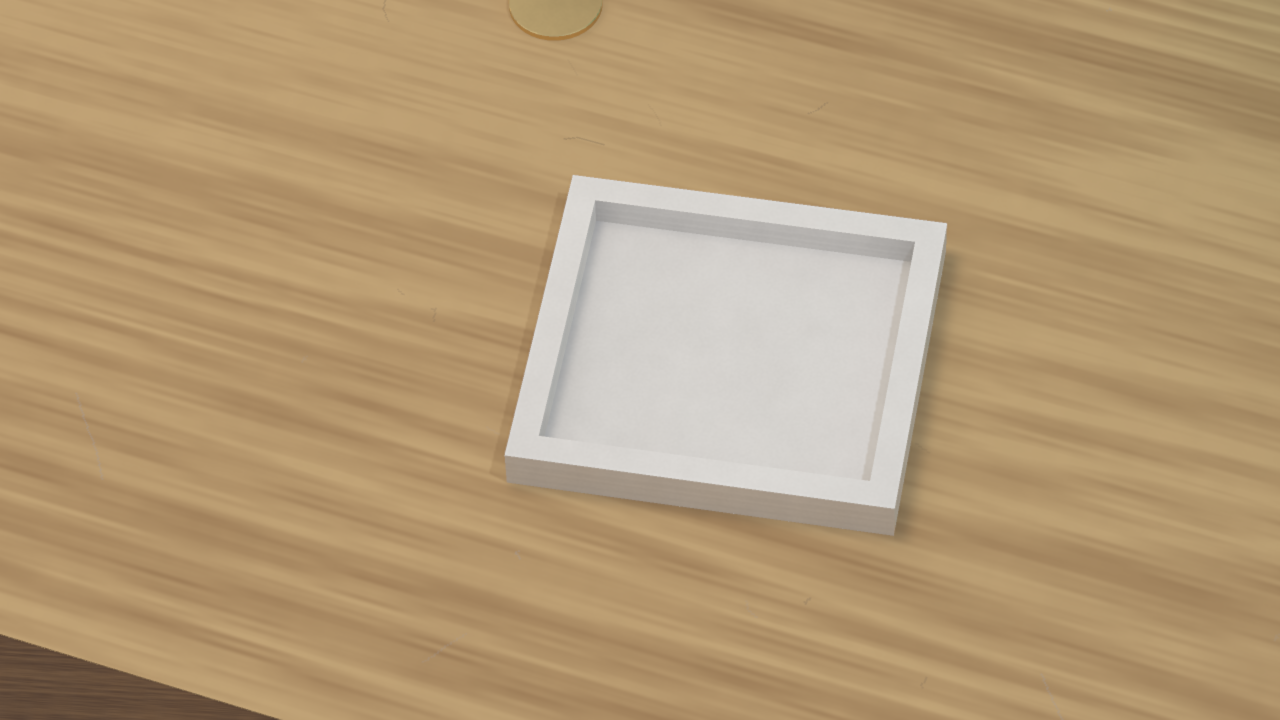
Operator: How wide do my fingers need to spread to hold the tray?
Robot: I'd say 92 mm.
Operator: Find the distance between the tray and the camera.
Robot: Around 1140 mm.
